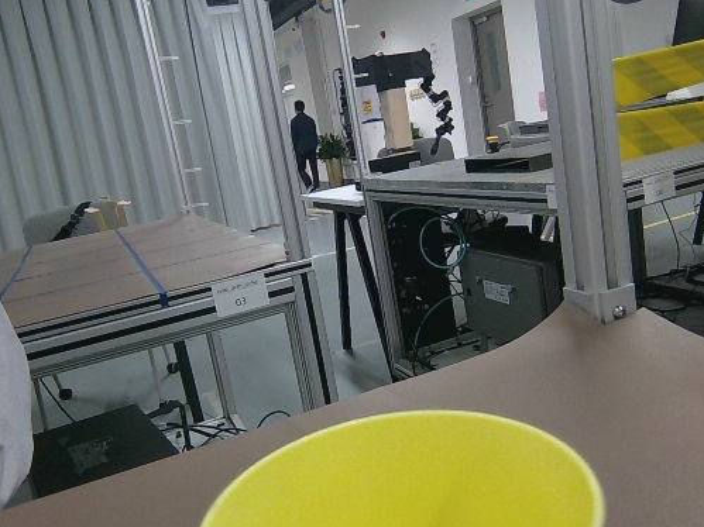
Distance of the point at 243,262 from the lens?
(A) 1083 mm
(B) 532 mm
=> (A)
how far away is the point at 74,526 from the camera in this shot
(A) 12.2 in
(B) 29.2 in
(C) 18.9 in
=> (A)
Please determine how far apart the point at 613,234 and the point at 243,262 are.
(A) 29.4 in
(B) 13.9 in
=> (A)
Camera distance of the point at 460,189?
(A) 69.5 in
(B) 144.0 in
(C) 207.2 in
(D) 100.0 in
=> (A)
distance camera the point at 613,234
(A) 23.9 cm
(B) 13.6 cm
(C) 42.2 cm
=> (C)
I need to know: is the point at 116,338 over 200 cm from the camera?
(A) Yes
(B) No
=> (B)
